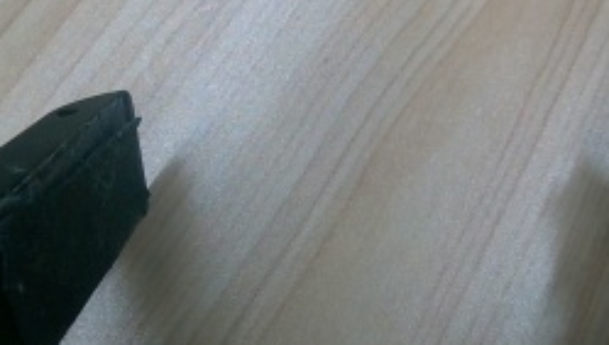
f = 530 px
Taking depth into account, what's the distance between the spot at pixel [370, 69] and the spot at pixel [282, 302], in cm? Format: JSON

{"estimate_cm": 4.8}

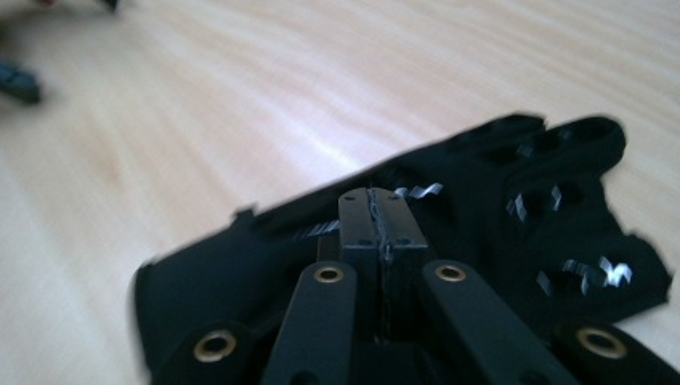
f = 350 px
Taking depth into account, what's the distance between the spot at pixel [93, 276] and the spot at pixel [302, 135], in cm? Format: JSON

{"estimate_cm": 11.5}

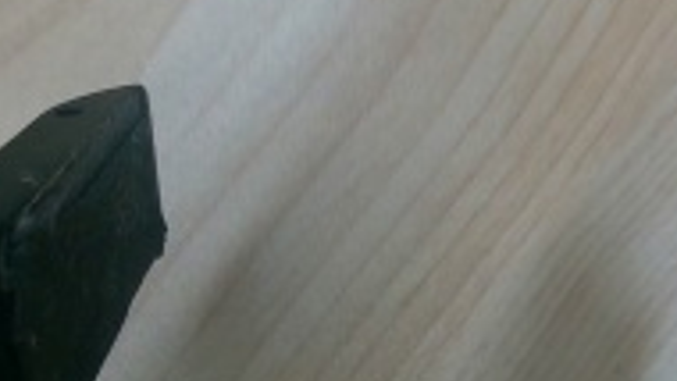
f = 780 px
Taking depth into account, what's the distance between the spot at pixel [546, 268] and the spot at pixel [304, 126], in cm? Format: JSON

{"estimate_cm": 4.5}

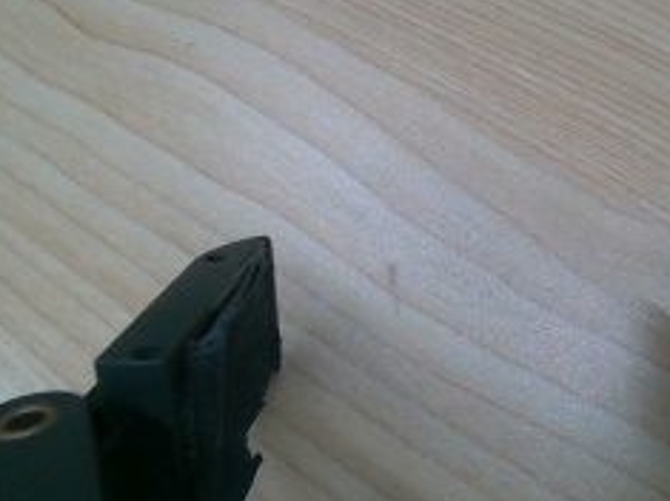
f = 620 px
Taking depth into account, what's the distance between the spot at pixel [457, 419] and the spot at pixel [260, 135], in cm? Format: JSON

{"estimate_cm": 7.0}

